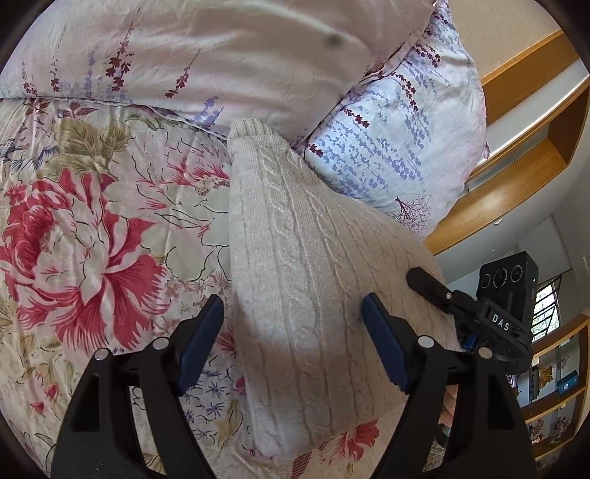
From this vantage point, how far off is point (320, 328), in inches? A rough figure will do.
Roughly 4 in.

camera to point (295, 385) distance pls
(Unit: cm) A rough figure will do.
Its depth is about 9 cm.

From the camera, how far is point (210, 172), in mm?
It's about 181 mm away.

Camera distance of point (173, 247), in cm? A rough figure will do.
The camera is 12 cm from point (173, 247).

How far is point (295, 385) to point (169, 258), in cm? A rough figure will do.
Roughly 10 cm.

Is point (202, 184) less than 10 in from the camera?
Yes

